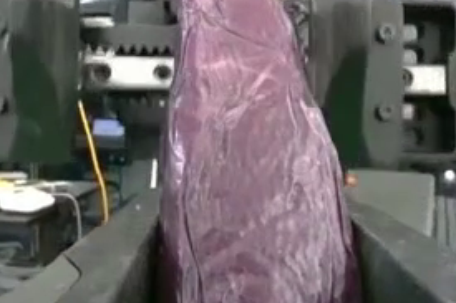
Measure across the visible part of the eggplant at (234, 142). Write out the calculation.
True size ≈ 2.8 cm
Edge pixels: (164, 142), (330, 142)
Size in the image = 330 - 164 = 166 px
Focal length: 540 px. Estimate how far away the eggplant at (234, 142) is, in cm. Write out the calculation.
Distance from the camera = focal length · true size / size in the image = 540 · 2.8 / 166 = 9.1 cm
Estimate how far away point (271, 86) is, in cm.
9.4
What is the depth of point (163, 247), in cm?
7.8
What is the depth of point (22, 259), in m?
2.722
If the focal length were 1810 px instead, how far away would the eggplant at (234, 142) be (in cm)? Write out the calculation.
Distance from the camera = focal length · true size / size in the image = 1810 · 2.8 / 166 = 30.5 cm
